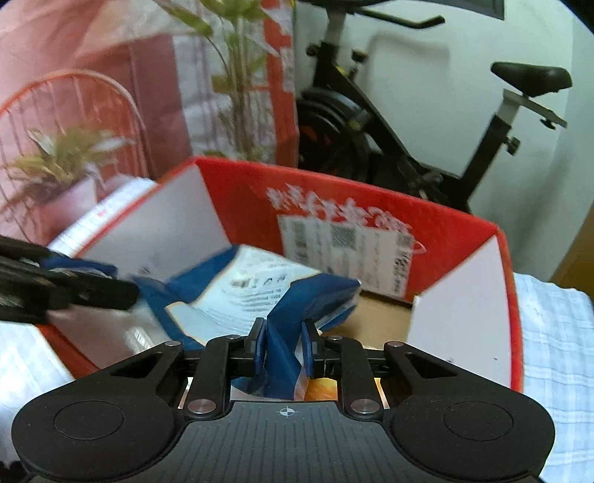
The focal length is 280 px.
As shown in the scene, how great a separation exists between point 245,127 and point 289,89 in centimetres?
20.6

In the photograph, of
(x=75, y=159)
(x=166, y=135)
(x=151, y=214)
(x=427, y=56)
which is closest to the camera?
(x=151, y=214)

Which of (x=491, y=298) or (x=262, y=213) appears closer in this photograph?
(x=491, y=298)

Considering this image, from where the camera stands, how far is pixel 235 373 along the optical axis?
9.0 centimetres

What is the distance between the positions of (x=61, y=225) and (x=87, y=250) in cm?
42.3

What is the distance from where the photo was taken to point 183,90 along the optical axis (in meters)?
0.532

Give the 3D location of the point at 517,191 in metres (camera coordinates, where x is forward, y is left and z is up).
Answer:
(0.761, -0.891, 0.260)

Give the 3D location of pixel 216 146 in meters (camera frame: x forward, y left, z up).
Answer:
(0.693, 0.184, 0.306)

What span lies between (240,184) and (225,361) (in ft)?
0.712

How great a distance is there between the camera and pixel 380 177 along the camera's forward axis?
36.02 inches

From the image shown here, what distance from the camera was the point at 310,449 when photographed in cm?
4.4

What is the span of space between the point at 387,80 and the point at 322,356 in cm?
114.1

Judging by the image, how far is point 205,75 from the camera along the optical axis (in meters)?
0.549

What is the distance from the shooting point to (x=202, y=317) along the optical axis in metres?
0.164

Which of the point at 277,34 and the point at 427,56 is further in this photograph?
the point at 427,56

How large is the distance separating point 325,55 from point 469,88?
20.85 inches

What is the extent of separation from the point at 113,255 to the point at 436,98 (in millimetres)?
1099

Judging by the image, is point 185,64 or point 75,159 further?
point 185,64

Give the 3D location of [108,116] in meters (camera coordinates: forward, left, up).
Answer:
(0.431, 0.364, 0.295)

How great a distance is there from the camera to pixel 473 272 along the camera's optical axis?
0.610ft

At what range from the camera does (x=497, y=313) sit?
5.36 inches

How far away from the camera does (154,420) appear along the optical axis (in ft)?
0.154

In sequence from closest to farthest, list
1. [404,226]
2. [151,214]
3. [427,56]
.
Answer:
[404,226] < [151,214] < [427,56]
